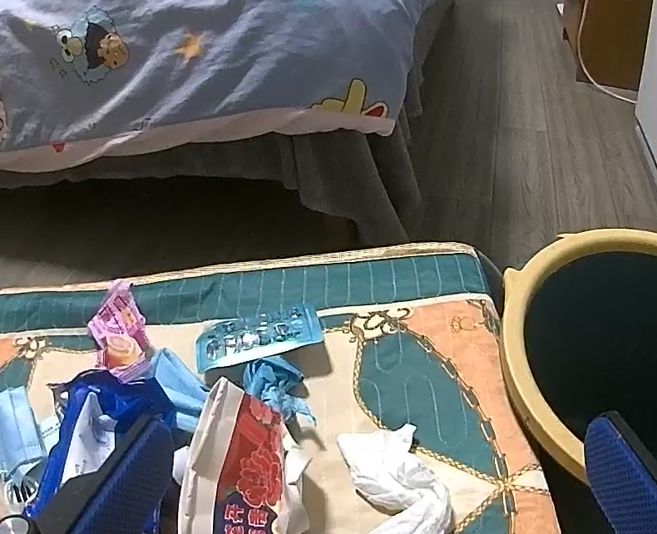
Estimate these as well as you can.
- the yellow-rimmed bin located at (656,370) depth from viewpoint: 17 in
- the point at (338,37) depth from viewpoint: 20 in
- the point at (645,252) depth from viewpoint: 15 in
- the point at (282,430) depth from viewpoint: 12 in
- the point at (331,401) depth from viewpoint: 14 in
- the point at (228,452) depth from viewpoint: 11 in
